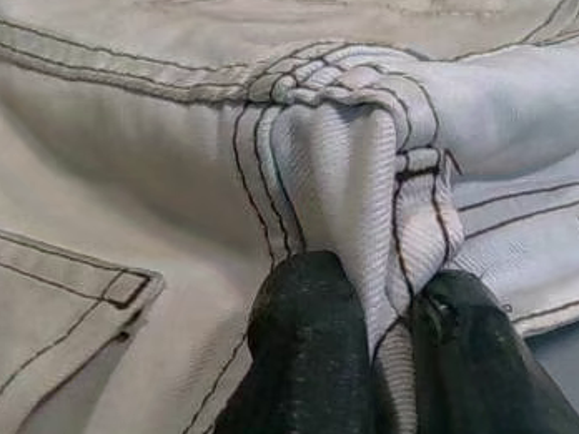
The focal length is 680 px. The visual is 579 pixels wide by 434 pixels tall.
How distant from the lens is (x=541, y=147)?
125mm

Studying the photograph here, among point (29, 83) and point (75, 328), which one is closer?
point (75, 328)

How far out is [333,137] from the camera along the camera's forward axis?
0.306 feet

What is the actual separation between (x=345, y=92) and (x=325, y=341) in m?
0.041

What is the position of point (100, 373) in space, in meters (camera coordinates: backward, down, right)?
(-0.118, 0.028, -0.033)

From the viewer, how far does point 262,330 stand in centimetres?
7.4

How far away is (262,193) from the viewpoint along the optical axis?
105mm

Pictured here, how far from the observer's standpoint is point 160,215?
135mm

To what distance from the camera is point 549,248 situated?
12.1cm

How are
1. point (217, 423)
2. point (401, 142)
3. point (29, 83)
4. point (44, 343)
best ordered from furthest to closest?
point (29, 83), point (44, 343), point (401, 142), point (217, 423)

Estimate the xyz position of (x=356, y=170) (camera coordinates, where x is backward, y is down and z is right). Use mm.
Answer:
(-90, -6, 9)

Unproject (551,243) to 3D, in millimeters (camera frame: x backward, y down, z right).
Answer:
(-123, 5, 50)

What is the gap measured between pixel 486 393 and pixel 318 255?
0.030m

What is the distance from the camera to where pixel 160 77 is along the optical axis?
5.46 inches

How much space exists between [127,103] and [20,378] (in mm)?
59

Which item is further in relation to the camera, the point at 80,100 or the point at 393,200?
the point at 80,100

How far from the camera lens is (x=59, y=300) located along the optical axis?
0.134 metres

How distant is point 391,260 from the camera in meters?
0.085

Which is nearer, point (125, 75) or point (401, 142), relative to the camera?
point (401, 142)

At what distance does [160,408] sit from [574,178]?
0.312 feet

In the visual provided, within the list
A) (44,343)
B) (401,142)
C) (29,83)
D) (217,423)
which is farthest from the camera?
(29,83)

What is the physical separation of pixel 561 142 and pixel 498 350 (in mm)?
76

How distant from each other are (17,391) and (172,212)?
0.043 meters
